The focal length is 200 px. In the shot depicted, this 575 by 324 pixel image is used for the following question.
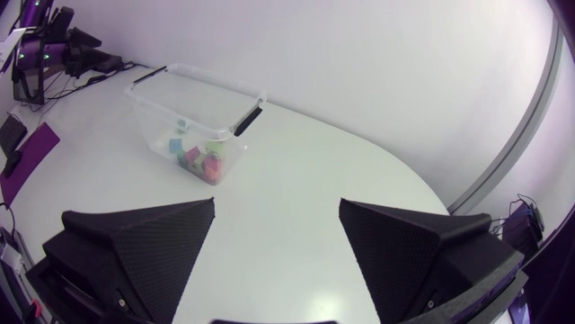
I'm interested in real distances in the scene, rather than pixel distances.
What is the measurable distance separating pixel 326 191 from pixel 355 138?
11.98 inches

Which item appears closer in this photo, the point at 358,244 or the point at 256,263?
the point at 358,244

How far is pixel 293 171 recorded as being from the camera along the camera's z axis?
527 millimetres

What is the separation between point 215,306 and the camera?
0.845 ft

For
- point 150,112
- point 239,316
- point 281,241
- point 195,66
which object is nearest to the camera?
point 239,316

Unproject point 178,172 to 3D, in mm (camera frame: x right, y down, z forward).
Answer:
(-238, 49, 438)

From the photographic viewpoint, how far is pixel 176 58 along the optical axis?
74.0 centimetres

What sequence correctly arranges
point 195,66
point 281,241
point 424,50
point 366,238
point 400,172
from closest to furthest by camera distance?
point 366,238
point 281,241
point 424,50
point 400,172
point 195,66

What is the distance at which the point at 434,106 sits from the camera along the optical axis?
559mm

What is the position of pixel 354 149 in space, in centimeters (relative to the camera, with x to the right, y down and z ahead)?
(25.4, -0.6, 66.0)

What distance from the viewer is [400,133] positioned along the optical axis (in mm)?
674

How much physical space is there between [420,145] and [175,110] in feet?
2.87

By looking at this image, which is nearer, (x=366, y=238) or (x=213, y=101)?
(x=366, y=238)

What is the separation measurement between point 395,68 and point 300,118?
0.38 metres

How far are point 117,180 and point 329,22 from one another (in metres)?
0.72

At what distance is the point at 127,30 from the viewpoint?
68.5cm

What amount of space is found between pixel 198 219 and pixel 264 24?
0.66 m

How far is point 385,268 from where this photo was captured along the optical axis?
0.06 m

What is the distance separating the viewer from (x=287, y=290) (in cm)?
30.8

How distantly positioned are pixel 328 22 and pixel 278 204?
53.2 cm

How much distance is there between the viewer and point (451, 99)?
20.21 inches

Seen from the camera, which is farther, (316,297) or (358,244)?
(316,297)

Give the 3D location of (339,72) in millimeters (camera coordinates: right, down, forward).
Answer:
(195, -258, 613)
